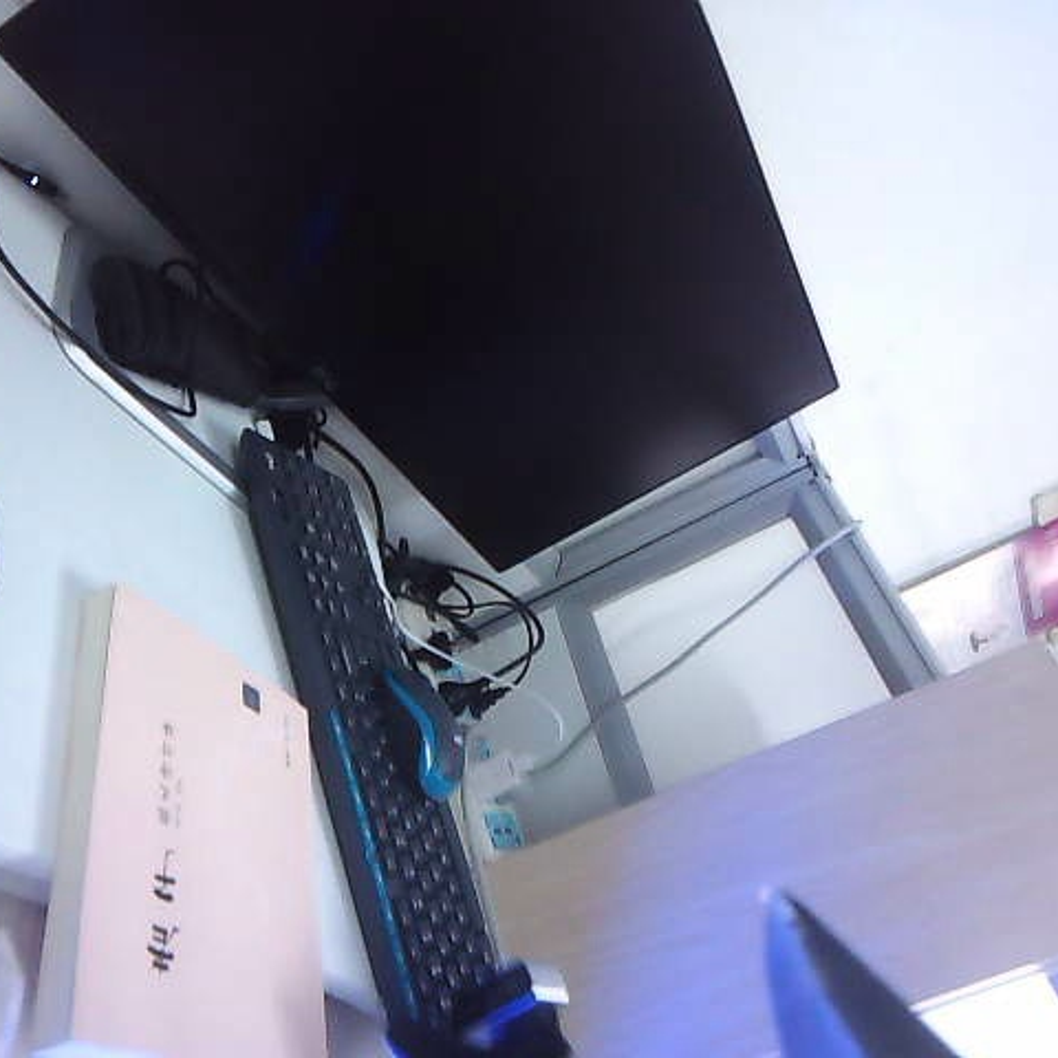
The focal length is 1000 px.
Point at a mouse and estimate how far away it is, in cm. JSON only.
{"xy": [426, 737], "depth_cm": 66.5}
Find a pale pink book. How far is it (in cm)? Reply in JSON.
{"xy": [181, 953], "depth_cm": 41.7}
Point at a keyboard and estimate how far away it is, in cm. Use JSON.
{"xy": [430, 948], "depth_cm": 60.7}
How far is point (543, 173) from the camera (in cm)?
60.9
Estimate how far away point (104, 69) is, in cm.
52.6
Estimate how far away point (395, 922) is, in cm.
58.4
